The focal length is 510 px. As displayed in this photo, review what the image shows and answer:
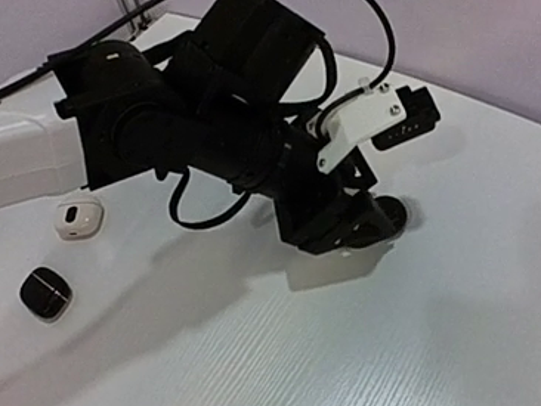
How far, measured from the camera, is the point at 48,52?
660 mm

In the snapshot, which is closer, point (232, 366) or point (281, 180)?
point (281, 180)

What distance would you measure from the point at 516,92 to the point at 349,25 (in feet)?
0.682

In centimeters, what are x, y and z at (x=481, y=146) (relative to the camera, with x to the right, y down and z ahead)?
(21.8, -6.1, 49.2)

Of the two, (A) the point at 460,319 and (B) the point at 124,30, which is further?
(B) the point at 124,30

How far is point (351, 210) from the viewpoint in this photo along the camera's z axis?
1.209 ft

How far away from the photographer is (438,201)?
0.461 meters

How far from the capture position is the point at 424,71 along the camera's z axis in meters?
0.559

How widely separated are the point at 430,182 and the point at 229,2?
278mm

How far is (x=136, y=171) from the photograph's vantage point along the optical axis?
28.9 centimetres

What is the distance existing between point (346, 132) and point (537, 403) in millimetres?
260

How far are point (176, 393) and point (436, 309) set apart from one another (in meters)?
0.229

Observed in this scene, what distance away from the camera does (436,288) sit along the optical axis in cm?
41.0

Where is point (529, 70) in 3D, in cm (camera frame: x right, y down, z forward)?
(26.7, -14.4, 46.6)

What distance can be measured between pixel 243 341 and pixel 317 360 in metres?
0.065

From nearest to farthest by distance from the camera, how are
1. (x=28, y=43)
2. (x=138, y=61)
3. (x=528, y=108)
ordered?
(x=138, y=61), (x=528, y=108), (x=28, y=43)

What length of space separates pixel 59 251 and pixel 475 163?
43.9 centimetres

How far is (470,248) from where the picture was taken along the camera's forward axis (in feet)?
1.400

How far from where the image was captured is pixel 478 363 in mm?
365

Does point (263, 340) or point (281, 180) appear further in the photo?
point (263, 340)

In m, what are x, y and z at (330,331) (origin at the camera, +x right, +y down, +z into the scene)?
(0.049, 0.106, 0.405)

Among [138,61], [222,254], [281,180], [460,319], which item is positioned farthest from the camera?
[222,254]

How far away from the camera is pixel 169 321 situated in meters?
0.434
